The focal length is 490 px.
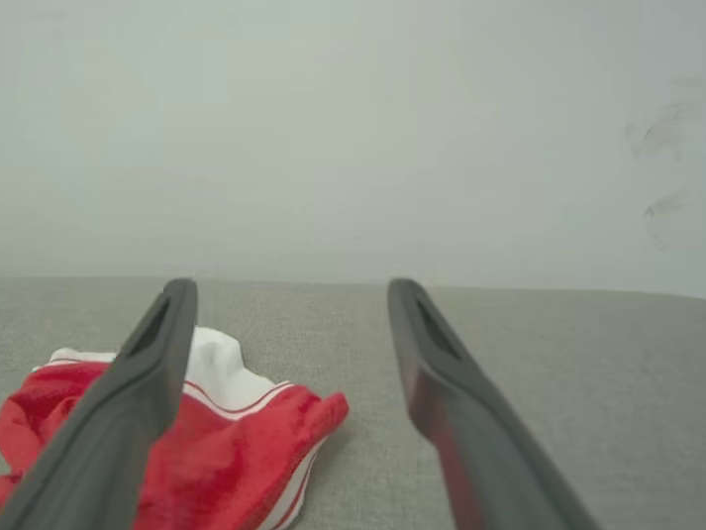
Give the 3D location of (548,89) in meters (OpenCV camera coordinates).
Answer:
(0.224, -0.204, 0.590)

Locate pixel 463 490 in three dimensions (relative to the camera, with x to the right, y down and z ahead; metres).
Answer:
(0.016, 0.032, 0.071)

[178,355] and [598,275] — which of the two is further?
[598,275]

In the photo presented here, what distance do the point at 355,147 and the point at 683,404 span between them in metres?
0.432

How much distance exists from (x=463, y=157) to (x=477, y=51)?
0.122 metres

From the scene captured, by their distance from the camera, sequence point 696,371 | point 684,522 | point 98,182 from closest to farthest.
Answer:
1. point 684,522
2. point 696,371
3. point 98,182

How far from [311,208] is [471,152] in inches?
8.49

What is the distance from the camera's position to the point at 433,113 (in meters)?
0.605

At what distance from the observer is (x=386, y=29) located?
56.7cm

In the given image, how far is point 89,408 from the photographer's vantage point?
7.0cm

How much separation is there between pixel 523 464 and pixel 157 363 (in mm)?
59

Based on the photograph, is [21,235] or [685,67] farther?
[21,235]

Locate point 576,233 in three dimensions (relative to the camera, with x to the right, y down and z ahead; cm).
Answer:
(28.5, -4.1, 66.0)

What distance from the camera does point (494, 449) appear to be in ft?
0.231

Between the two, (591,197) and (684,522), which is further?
(591,197)

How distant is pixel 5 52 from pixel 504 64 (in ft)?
2.101

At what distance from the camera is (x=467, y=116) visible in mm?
605

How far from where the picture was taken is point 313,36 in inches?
22.51

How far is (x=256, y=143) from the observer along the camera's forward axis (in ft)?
2.049

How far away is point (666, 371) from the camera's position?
1.191 feet

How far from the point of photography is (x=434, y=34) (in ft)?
1.867

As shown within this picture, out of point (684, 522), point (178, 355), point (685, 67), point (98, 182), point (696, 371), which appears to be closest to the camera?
point (178, 355)

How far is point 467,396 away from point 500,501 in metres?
0.017
